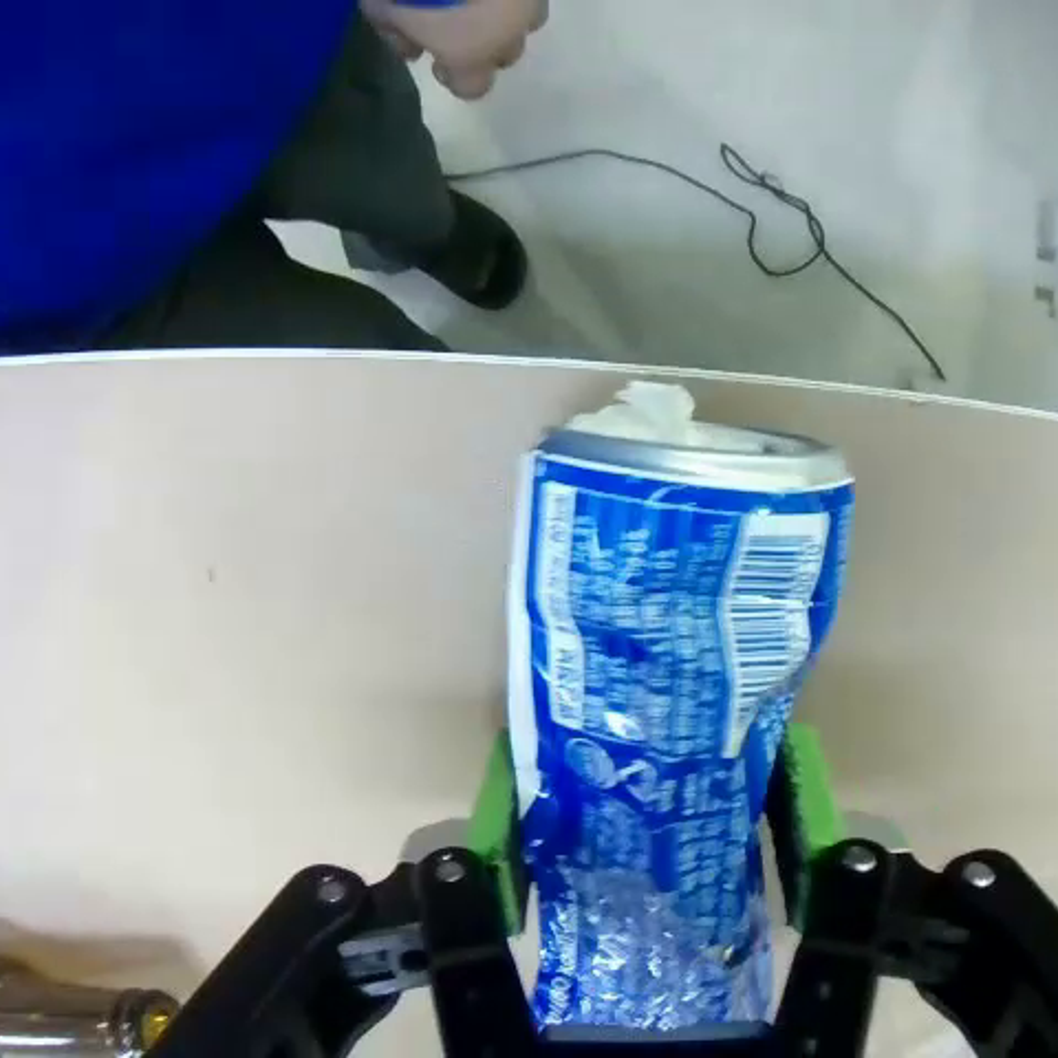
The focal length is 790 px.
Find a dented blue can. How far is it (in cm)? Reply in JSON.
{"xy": [677, 664], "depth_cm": 11.1}
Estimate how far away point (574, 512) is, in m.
0.110
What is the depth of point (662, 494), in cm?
10.6
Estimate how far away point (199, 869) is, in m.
0.177
